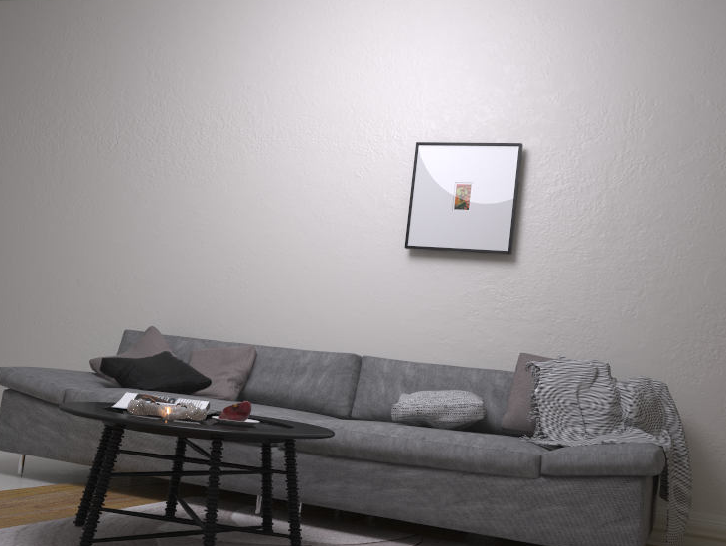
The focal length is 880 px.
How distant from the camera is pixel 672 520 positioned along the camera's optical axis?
357cm

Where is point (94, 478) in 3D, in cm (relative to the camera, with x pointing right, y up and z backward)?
(-94, -72, -307)

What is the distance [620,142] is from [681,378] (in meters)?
1.21

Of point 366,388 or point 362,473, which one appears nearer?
point 362,473

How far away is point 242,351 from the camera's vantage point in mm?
4576

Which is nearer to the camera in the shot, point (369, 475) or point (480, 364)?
point (369, 475)

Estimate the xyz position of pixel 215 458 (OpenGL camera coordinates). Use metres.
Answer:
(-0.46, -0.58, -2.71)

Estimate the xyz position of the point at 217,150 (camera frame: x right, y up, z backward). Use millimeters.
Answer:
(-874, 729, -5313)

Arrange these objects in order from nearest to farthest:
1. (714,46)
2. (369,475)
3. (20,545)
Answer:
(20,545), (369,475), (714,46)

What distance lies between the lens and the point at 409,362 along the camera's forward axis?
4.38m

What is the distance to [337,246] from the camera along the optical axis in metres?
4.93

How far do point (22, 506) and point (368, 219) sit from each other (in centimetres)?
235

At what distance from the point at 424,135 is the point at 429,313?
0.98 m

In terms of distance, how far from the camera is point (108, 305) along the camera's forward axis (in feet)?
17.8

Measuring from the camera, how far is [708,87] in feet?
14.2

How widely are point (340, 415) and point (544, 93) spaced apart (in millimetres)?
1970

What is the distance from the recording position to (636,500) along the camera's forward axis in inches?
121

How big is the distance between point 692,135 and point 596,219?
0.60m

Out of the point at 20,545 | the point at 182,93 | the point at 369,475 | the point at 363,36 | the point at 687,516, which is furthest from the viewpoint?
the point at 182,93

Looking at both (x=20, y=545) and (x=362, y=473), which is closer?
(x=20, y=545)

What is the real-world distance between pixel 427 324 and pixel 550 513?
164cm

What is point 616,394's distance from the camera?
3.80 meters

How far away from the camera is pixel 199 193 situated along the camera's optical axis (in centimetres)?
532
